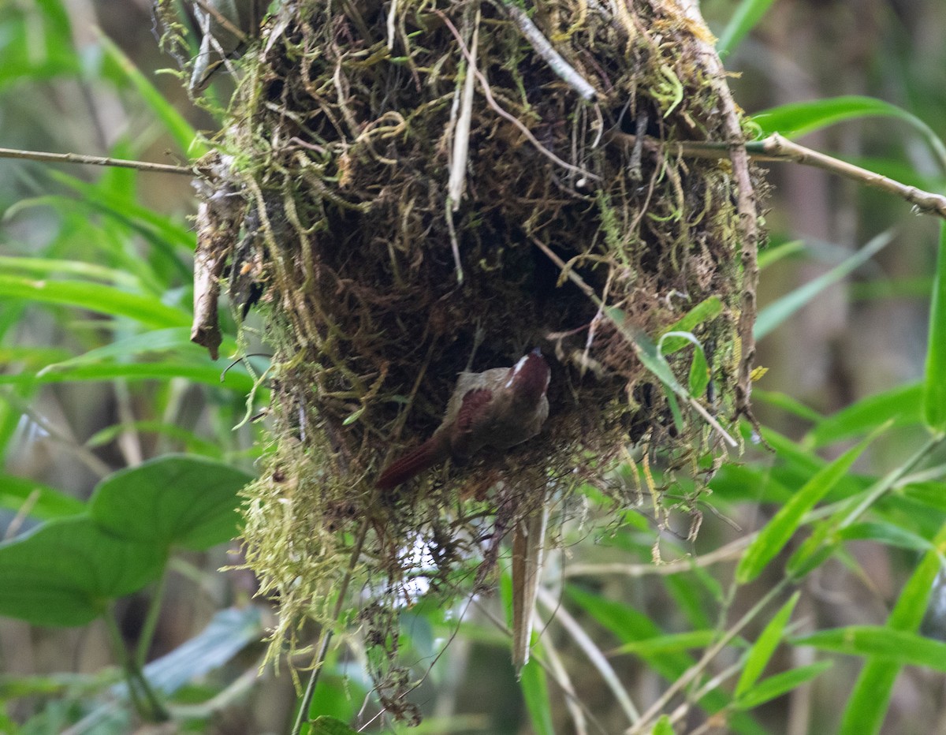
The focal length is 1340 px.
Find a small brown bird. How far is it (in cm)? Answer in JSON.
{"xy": [482, 417], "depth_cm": 76.2}
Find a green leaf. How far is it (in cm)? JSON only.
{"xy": [141, 347], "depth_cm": 95.1}
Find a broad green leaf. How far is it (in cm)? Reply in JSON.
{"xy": [170, 502], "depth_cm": 100.5}
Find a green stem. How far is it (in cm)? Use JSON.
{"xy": [134, 677], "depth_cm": 112.1}
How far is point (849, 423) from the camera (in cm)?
114.8
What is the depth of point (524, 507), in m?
0.831
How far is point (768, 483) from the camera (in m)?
1.137
